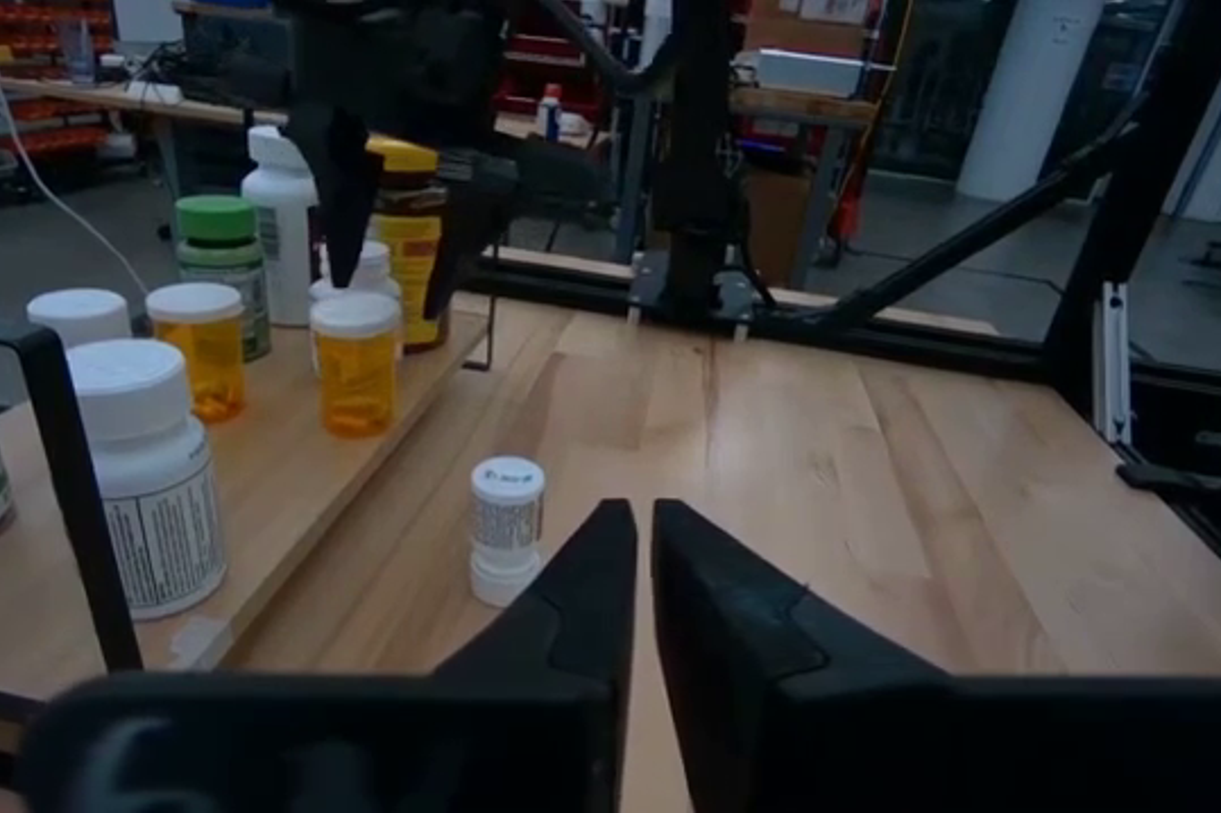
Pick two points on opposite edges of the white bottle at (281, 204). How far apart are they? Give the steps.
Actual size ≈ 12.7 cm
Opposite edges: (263, 128), (308, 317)
Apparent size = √((308 - 263)² + (317 - 128)²) = 194 px
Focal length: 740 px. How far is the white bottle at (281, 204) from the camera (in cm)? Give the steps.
Depth = focal length × actual size / apparent size = 740 × 12.7 / 194 = 48.4 cm
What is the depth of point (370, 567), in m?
0.377
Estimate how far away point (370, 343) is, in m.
0.384
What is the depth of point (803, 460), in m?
0.526
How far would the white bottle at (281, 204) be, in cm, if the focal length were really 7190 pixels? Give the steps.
Depth = focal length × actual size / apparent size = 7190 × 12.7 / 194 = 470.7 cm
